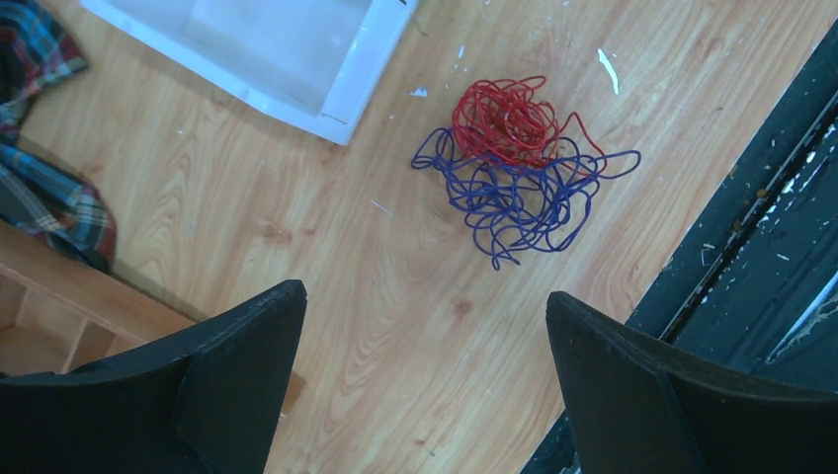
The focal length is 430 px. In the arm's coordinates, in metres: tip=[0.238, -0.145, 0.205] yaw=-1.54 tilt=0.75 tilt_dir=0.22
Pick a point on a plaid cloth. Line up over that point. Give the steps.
Plaid cloth: pixel (50, 204)
Going straight down, the gripper lands at: (469, 232)
Error right in the image ≈ -0.358 m
Error up in the image ≈ 0.013 m
Image right, in the arm's axes = (cos(yaw), sin(yaw)) = (cos(-1.54), sin(-1.54)) = (0.031, -1.000)
Image up, in the arm's axes = (-sin(yaw), cos(yaw)) = (1.000, 0.031)
Move = error right × image right + error up × image up = -0.358 × (0.031, -1.000) + 0.013 × (1.000, 0.031) = (0.002, 0.358) m
Target = tip + move = (0.238, -0.145) + (0.002, 0.358) = (0.240, 0.213) m
Distance to move = √(0.002² + 0.358²) = 0.358 m
Lined up before the move (within 0.02 m)? 0.358 ≥ 0.02, so no
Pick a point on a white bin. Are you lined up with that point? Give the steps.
White bin: pixel (294, 53)
Going straight down, the gripper lands at: (469, 232)
Error right in the image ≈ -0.140 m
Error up in the image ≈ 0.136 m
Image right, in the arm's axes = (cos(yaw), sin(yaw)) = (cos(-1.54), sin(-1.54)) = (0.031, -1.000)
Image up, in the arm's axes = (-sin(yaw), cos(yaw)) = (1.000, 0.031)
Move = error right × image right + error up × image up = -0.140 × (0.031, -1.000) + 0.136 × (1.000, 0.031) = (0.132, 0.144) m
Target = tip + move = (0.238, -0.145) + (0.132, 0.144) = (0.370, -0.001) m
Distance to move = √(0.132² + 0.144²) = 0.195 m
Lined up (within 0.02 m)? 0.195 ≥ 0.02, so no
